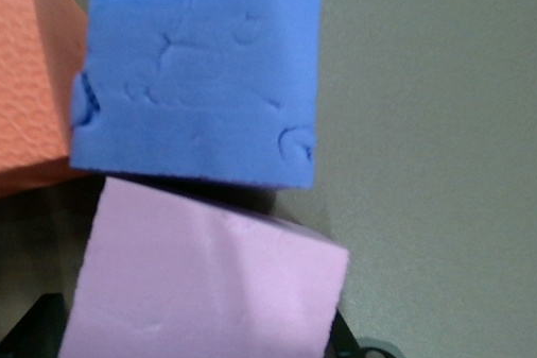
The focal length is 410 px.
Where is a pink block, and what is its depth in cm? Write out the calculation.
Location: (205, 302)
Edge pixels: (76, 288), (322, 351)
Apparent size = √((322 - 76)² + (351 - 288)²) = 254 px
Actual size ≈ 5.9 cm
Distance = focal length × actual size / apparent size = 410 × 5.9 / 254 = 9.5 cm
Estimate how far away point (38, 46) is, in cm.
9.6
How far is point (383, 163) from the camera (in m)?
0.160
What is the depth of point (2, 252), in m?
0.161
